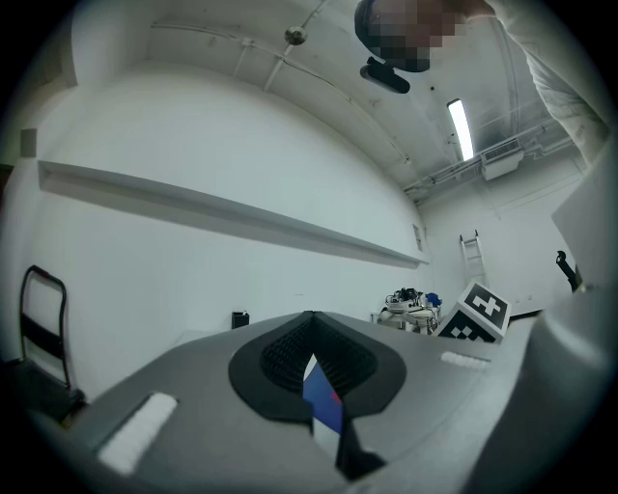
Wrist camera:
The distance from the camera to the spot at pixel column 222, row 183 is 1.63 metres.
Between the spot at pixel column 368, row 266 and the spot at pixel column 328, row 221, the one that comes first in depth is the spot at pixel column 328, row 221.
In this image, the depth of the spot at pixel column 382, row 143 is roughly 4.28 metres.
The z-distance from the camera to the spot at pixel column 336, row 182 is 3.09 metres.
Of the spot at pixel column 336, row 163 and the spot at pixel column 377, row 168, the one farther from the camera is the spot at pixel column 377, row 168.
distance from the spot at pixel column 377, row 168 to the spot at pixel column 328, row 221 is roughly 3.98 metres
The segment joining the spot at pixel column 336, row 163 and the spot at pixel column 222, row 183 has a length of 2.70 metres.
